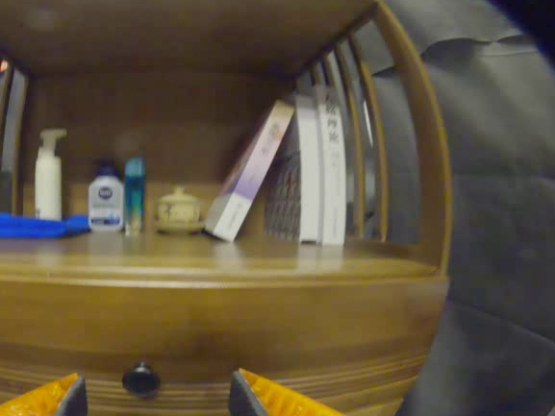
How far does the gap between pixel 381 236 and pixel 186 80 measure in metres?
0.479

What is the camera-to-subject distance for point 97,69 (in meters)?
0.486

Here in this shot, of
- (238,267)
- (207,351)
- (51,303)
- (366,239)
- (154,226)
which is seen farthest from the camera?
(154,226)

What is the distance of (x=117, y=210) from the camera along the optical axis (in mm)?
470

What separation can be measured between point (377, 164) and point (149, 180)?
0.391m

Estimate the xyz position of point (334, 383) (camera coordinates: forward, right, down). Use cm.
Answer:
(22.6, 6.5, 16.4)

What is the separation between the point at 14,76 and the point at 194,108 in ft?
1.242

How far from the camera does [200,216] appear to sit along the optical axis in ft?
1.792

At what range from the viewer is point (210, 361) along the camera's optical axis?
0.192 metres

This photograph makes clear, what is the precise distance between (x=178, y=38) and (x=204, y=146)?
0.241m

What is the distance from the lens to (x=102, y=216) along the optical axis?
1.501ft

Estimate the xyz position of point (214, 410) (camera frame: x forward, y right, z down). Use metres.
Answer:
(0.189, -0.034, 0.178)

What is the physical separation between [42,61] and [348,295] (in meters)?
0.628

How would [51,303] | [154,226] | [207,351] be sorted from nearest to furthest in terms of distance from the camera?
[51,303]
[207,351]
[154,226]

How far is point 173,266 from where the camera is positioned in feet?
0.701

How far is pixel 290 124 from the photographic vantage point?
18.48 inches

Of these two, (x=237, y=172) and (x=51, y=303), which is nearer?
(x=51, y=303)

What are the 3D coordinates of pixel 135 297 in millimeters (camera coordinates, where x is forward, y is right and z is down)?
(177, -90, 67)

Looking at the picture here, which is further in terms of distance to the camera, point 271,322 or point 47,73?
point 47,73

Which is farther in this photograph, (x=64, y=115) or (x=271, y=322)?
(x=64, y=115)

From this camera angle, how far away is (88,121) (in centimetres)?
49.1

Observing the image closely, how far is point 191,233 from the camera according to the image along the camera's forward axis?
1.602ft

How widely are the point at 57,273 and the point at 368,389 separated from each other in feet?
0.958
